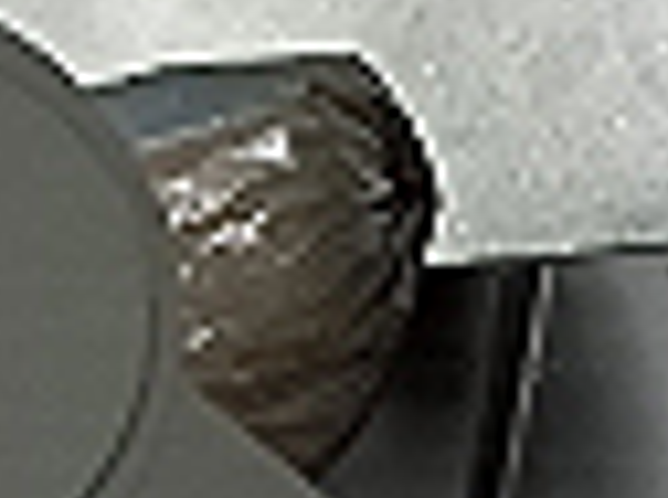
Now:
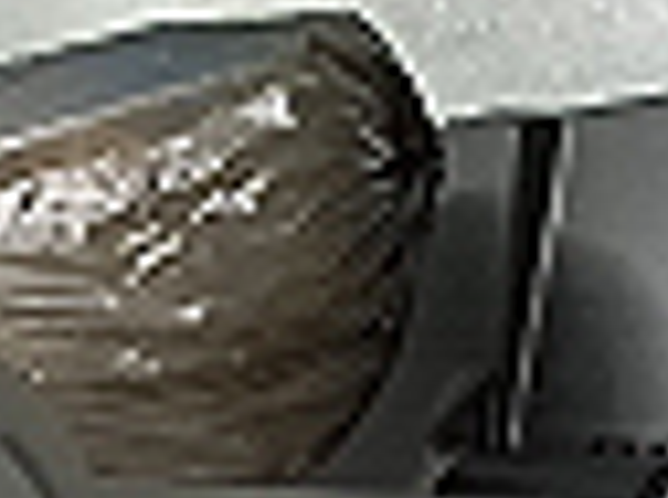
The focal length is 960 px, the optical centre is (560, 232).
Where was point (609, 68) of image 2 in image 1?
[608, 174]
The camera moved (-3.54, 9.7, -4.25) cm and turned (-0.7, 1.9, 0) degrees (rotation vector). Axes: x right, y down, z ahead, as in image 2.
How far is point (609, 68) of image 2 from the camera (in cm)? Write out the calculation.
In image 1: (608, 174)
Lens distortion: small
With the camera's turn undone = (608, 174) rotated by (0.7, -1.9, 0) degrees = (576, 162)
Shift in y = 162 - 68 = 94 px
Pixels from centre = 162 - 232 = -70 px
Depth = (focal length · move down - pixels from centre · move ahead) / shift = (960 · 9.7 - (-70) · (-4.25)) / 94 = (9312 - 297.5) / 94 = 9014.5 / 94 = 95.9 cm
